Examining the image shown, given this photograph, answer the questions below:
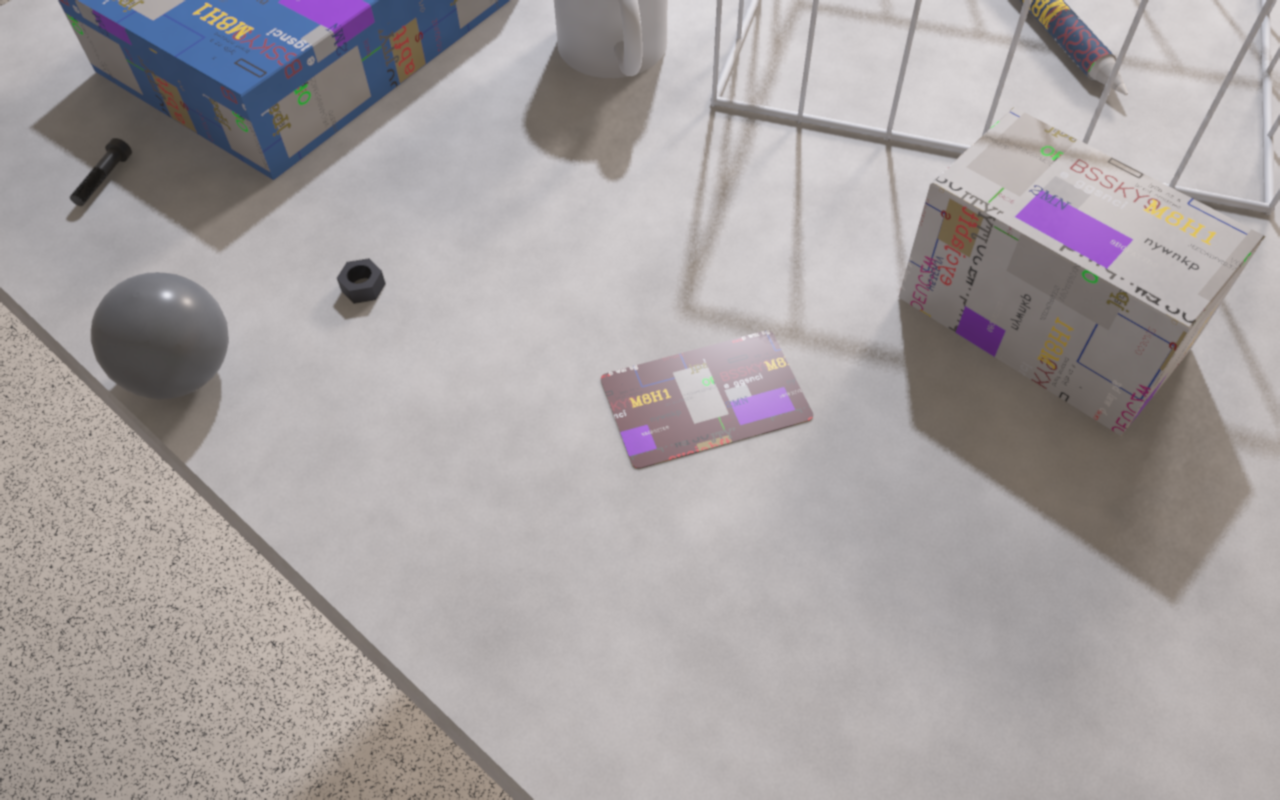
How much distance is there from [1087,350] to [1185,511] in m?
0.080

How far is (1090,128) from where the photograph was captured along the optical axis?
1.812 ft

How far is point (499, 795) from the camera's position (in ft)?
4.266

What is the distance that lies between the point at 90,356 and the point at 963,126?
466 mm

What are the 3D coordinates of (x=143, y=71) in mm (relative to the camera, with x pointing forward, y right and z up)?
(592, -269, 178)

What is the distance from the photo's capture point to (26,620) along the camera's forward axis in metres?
1.436

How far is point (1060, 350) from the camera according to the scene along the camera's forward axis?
1.568 feet

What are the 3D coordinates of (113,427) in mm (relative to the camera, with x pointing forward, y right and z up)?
(1609, -777, -41)

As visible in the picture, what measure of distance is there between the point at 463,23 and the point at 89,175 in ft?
0.737

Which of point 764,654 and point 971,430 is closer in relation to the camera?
point 764,654

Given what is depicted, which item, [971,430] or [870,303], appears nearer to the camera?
[971,430]

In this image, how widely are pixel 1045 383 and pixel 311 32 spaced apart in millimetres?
405

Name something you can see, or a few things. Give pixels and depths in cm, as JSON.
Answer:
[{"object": "nut", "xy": [358, 273], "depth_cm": 54.0}, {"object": "ball", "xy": [159, 335], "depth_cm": 46.2}]

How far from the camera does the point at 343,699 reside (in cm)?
137.0

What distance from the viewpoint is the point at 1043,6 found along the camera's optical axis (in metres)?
0.640

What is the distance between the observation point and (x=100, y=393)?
0.521 m

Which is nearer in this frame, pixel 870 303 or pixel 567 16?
pixel 870 303

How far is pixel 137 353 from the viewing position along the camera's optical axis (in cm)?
46.2
